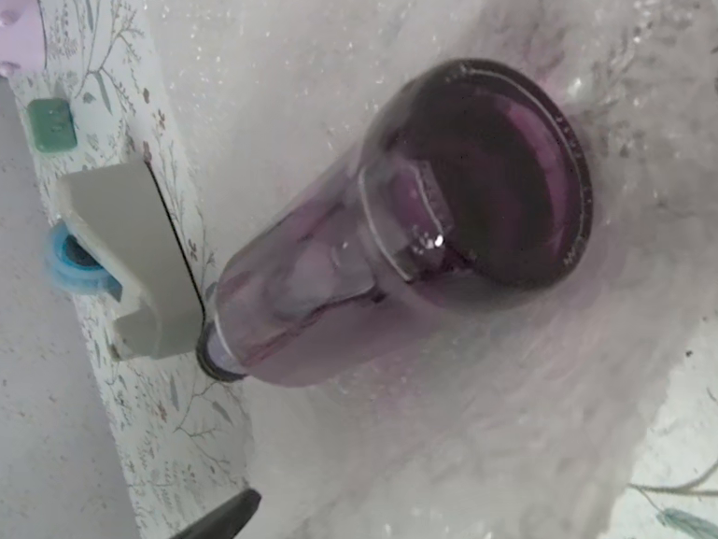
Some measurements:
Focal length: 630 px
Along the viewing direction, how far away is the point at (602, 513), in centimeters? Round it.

I'd say 17cm.

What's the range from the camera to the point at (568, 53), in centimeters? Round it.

Its depth is about 15cm.

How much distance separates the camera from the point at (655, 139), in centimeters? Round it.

The depth is 13cm.

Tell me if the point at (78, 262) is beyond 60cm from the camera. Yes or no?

No.

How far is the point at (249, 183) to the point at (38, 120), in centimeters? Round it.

I get 35cm.

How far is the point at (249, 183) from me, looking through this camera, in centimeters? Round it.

Close to 33cm.

